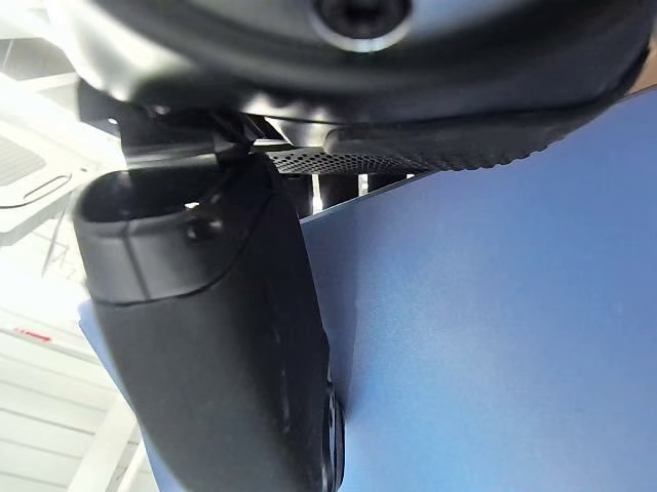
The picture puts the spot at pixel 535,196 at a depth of 9.5 cm.
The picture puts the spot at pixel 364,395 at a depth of 10.2 cm.
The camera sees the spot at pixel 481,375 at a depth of 9.3 cm.
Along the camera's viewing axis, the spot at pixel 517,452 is 9.2 cm out.
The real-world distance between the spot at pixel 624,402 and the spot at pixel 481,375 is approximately 3.9 cm.
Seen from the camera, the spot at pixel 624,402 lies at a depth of 8.6 cm.
